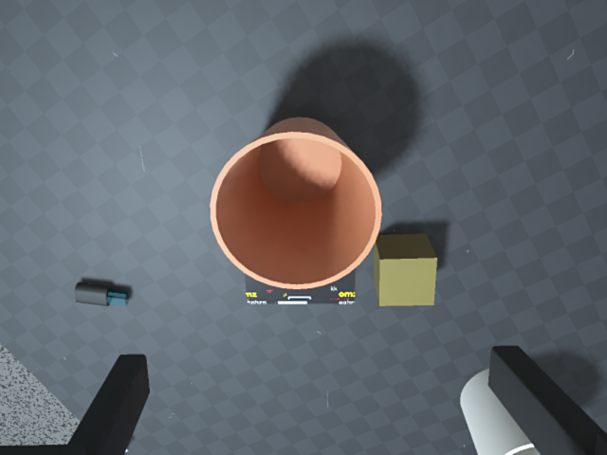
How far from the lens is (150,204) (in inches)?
14.51

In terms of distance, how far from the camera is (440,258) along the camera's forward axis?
382 millimetres

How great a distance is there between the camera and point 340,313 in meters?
0.406

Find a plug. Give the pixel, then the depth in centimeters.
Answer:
(101, 295), 39.0 centimeters

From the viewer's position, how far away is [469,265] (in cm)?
38.5

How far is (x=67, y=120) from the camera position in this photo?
0.342 meters

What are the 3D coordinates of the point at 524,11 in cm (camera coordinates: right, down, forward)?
(13.1, -12.9, 31.0)

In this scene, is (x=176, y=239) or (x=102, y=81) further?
(x=176, y=239)

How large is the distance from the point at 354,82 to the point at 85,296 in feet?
0.865

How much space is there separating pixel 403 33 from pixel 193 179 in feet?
0.563

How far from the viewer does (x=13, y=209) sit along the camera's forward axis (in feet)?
1.223

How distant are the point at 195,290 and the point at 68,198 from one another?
0.398 feet

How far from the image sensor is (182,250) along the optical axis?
38.5 centimetres

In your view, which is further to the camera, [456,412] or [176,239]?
[456,412]

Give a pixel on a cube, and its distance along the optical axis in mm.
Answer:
[404, 270], 345 mm

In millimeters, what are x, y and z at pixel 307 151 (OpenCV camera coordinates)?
(3, -53, 345)

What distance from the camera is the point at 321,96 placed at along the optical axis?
333mm

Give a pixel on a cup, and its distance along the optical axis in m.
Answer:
[296,207], 0.356 m

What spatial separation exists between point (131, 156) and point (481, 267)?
271 mm

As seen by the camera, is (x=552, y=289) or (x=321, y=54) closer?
(x=321, y=54)
